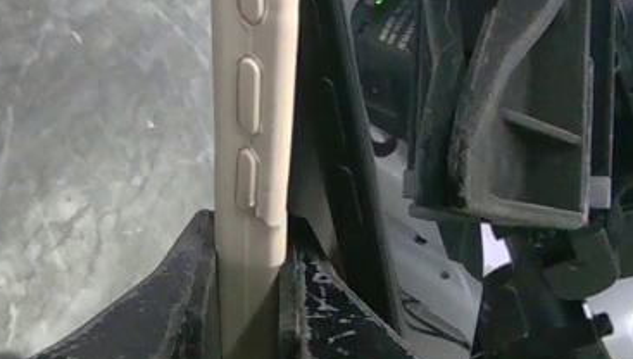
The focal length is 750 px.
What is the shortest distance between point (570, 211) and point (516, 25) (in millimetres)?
53

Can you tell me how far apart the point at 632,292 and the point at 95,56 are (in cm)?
33.5

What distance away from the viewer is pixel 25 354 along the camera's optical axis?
30.7cm

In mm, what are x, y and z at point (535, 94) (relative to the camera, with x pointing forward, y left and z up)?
(204, -59, 23)

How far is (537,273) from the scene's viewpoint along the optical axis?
340mm

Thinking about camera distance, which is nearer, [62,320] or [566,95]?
[566,95]

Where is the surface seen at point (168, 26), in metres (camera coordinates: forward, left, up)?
(0.521, 0.105, 0.109)

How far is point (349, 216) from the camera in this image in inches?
5.94

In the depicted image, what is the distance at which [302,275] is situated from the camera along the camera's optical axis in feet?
0.351

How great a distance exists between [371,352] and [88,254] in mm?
304

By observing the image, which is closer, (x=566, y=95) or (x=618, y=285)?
(x=566, y=95)

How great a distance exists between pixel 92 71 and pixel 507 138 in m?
0.308

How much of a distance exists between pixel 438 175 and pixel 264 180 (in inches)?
2.78

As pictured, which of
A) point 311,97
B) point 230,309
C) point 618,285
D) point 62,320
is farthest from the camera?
point 618,285

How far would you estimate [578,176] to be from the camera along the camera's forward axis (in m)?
0.205

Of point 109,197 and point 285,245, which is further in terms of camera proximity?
point 109,197

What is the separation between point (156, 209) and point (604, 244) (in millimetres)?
232

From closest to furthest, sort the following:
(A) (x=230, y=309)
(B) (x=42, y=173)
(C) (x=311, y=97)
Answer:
(A) (x=230, y=309) → (C) (x=311, y=97) → (B) (x=42, y=173)

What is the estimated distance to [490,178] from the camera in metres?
0.168

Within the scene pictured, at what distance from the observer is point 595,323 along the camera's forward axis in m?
0.428

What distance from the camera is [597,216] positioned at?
323mm

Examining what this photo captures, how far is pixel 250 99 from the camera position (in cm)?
9.6

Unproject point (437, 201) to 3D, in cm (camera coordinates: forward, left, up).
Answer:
(16.3, -2.6, -0.4)
